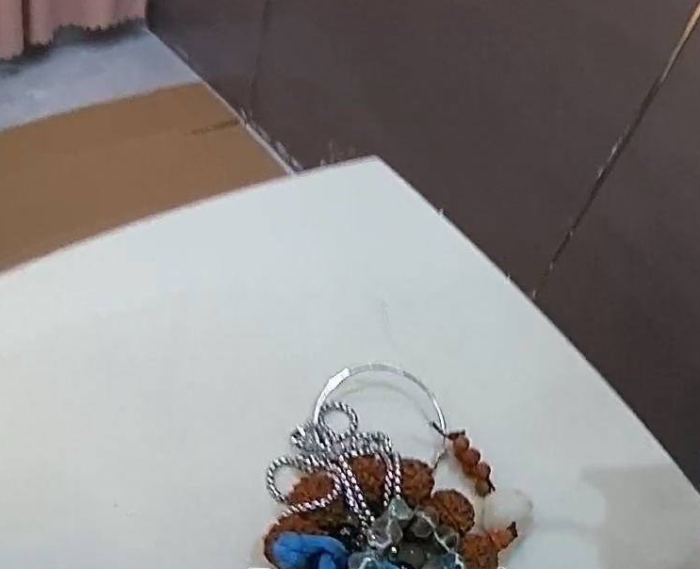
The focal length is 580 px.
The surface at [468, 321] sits 11 in from the camera.
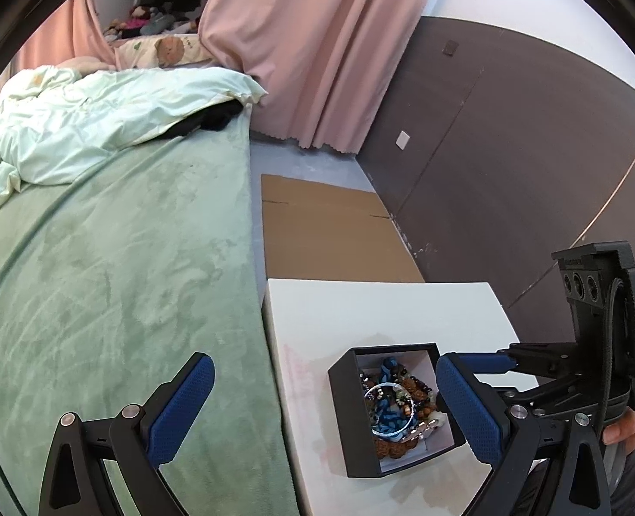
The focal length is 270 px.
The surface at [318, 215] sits 47 in from the camera.
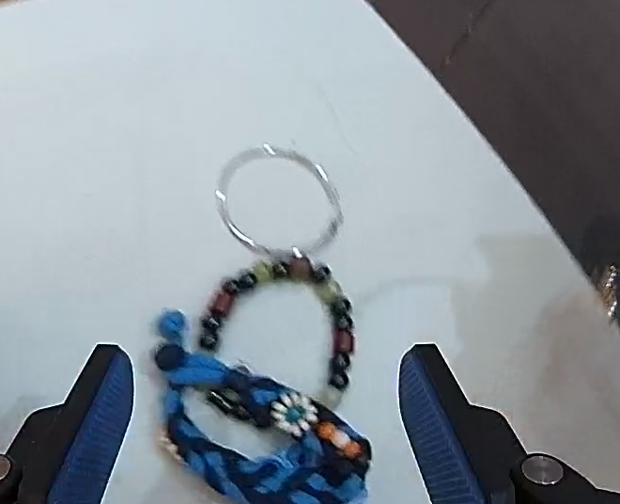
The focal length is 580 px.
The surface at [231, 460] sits 7 in from the camera.
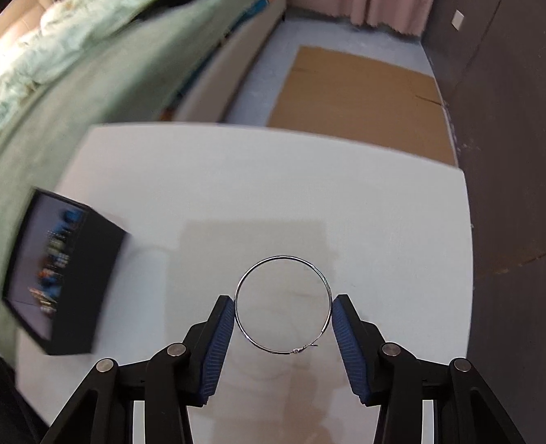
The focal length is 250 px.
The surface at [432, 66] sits 36 in from the camera.
